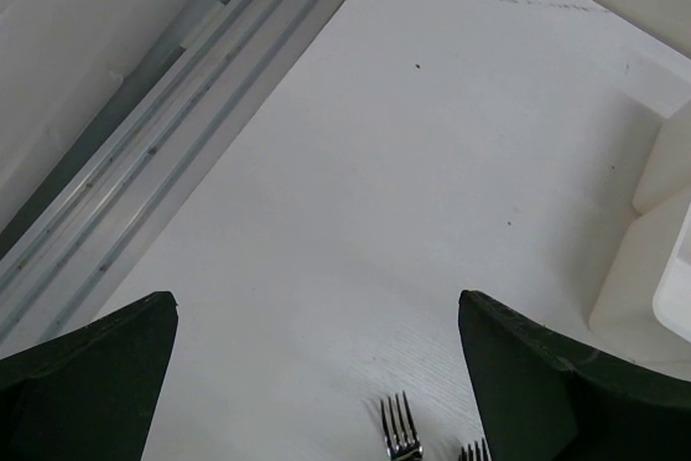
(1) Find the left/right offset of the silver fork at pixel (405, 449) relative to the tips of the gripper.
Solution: It comes to 6.1 centimeters right.
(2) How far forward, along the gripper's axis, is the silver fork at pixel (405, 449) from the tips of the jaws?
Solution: About 3.1 centimeters along the axis.
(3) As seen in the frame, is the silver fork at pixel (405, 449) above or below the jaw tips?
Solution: In the frame, the silver fork at pixel (405, 449) is below the jaw tips.
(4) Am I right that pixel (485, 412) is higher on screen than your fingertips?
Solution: No.
